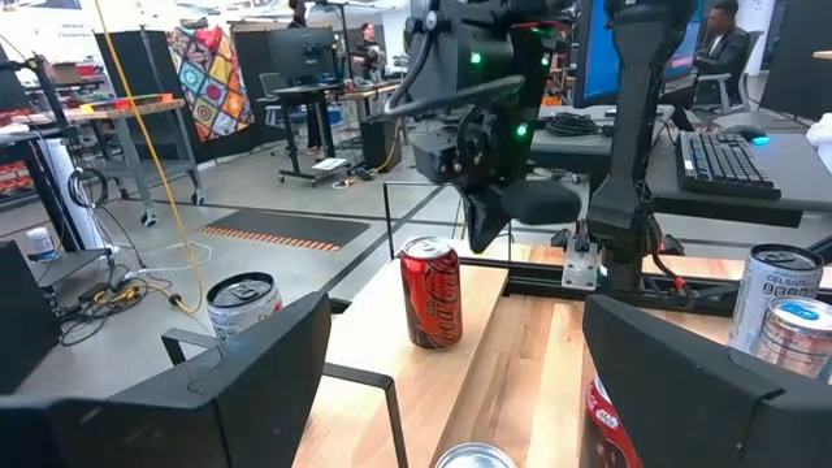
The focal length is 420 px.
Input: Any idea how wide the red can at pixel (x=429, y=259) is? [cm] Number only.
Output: 6.1
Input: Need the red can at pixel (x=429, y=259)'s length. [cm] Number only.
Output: 13.0
